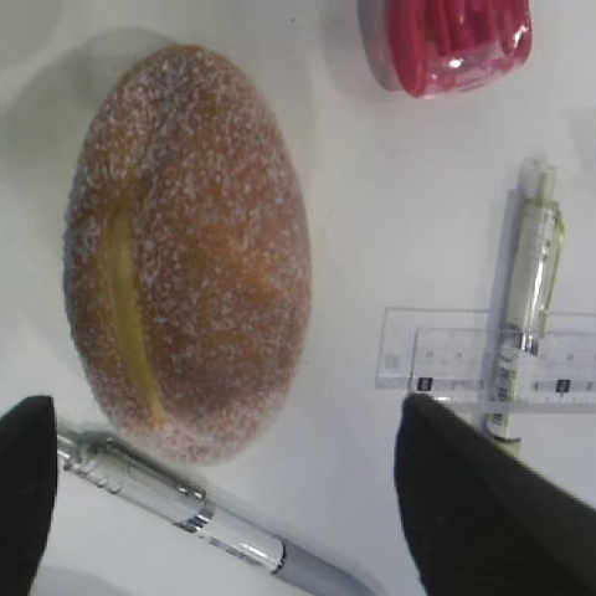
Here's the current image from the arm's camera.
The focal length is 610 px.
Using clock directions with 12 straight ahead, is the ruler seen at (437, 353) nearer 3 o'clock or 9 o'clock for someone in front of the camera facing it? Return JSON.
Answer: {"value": "9 o'clock"}
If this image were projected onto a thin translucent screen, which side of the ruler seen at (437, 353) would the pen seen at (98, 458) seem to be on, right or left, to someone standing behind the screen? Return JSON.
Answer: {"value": "right"}
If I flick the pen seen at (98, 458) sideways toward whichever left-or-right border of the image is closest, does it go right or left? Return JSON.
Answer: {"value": "left"}
